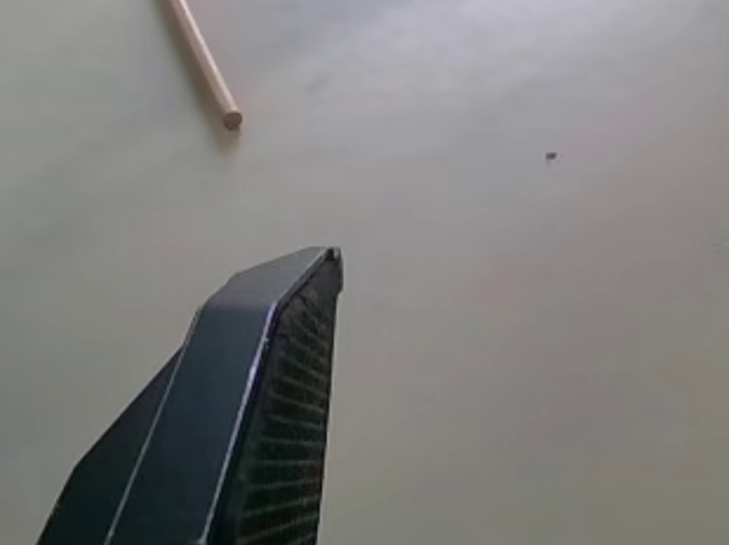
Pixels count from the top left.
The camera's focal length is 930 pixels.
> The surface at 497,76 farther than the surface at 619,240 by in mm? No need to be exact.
About 59 mm.
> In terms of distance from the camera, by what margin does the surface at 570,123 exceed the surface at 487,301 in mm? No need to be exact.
About 46 mm.
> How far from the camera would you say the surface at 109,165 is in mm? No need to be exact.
About 333 mm.
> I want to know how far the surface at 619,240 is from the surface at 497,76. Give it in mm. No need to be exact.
About 90 mm.
